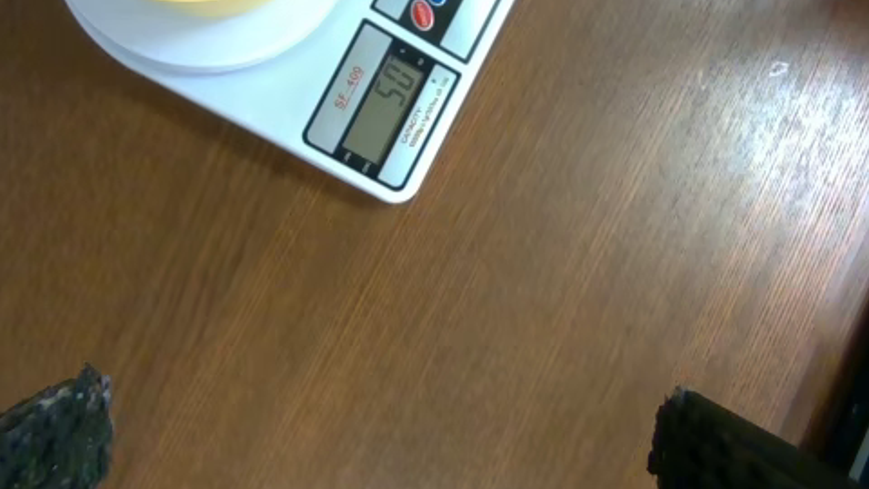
> How far is it from the fingertips to the scale seen at column 337, row 71, in metres? Return JSON.
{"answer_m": 0.216}
